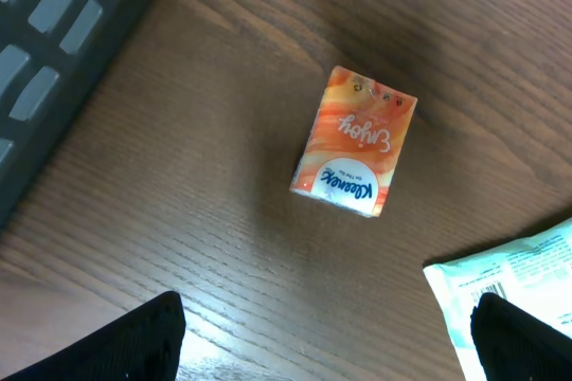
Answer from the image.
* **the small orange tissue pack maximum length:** 3 inches
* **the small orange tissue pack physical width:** 2 inches
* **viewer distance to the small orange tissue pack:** 8 inches
